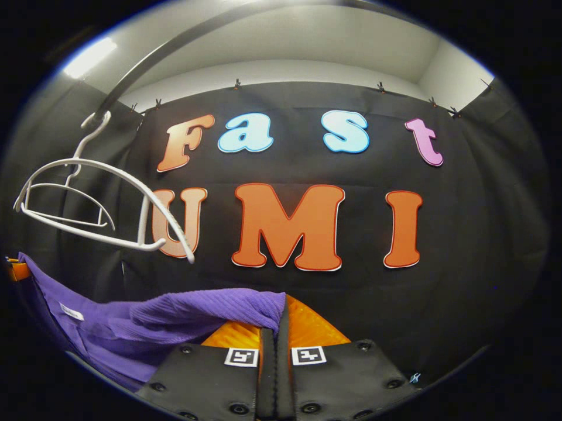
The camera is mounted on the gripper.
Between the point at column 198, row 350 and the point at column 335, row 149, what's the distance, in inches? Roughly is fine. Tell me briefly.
Estimated: 30 in.
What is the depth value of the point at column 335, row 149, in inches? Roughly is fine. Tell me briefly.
It's about 27 in away.
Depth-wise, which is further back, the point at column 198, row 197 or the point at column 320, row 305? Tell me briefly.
The point at column 198, row 197, it's more distant.
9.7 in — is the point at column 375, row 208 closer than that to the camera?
No.
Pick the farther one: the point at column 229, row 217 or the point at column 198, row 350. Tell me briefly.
The point at column 229, row 217 is further away.
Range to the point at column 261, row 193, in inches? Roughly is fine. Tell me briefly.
About 26 in from the camera.
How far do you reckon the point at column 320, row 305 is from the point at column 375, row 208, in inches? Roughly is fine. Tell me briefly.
Around 17 in.
